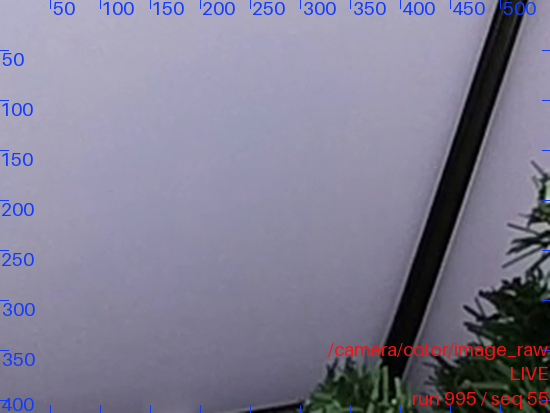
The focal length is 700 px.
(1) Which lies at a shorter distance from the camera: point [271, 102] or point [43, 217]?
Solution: point [43, 217]
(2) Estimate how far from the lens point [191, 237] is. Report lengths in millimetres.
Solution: 734
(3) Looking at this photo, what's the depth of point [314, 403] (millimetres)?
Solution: 228
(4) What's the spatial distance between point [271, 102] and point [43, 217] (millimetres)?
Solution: 270
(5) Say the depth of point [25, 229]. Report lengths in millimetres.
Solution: 613
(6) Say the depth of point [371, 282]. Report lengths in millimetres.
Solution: 936
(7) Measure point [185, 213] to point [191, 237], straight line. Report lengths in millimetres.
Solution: 30
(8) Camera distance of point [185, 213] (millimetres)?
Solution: 719
